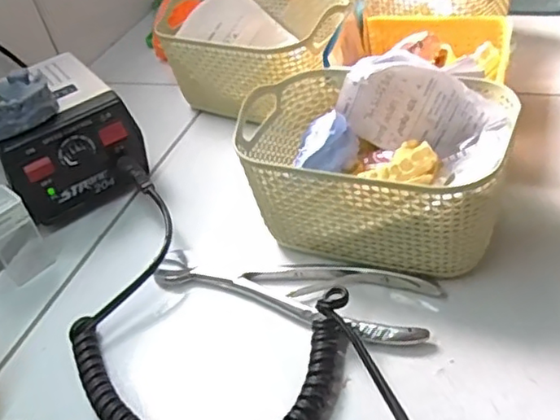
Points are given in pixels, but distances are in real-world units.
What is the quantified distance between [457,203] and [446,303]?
0.072 meters

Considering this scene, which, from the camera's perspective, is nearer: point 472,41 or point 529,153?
point 529,153

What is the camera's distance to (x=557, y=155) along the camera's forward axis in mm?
453

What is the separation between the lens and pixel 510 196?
422mm

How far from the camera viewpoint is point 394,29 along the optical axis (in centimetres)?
53.9

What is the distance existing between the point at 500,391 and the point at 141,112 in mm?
451

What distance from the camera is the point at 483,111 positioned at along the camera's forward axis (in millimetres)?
388

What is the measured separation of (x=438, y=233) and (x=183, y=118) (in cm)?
36.4

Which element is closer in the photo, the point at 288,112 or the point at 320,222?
the point at 320,222

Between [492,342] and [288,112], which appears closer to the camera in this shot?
[492,342]

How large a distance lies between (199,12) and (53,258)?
247 mm

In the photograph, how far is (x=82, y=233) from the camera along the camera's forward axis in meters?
0.476

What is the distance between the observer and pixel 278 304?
1.244 ft

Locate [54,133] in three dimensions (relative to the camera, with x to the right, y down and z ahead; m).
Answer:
(-0.165, -0.056, 0.451)

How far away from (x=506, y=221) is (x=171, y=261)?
9.07 inches

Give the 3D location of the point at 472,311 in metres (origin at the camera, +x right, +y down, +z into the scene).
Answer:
(0.114, 0.060, 0.360)

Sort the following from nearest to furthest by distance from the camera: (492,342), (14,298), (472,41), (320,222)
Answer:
1. (492,342)
2. (320,222)
3. (14,298)
4. (472,41)

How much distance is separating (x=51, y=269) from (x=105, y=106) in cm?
12.9

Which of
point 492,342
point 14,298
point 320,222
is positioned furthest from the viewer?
point 14,298

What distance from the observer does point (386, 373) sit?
33.6 centimetres

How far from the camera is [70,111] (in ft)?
1.500

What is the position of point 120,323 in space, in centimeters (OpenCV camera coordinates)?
(-10.6, 7.5, 40.6)

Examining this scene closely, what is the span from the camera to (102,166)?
0.480 m
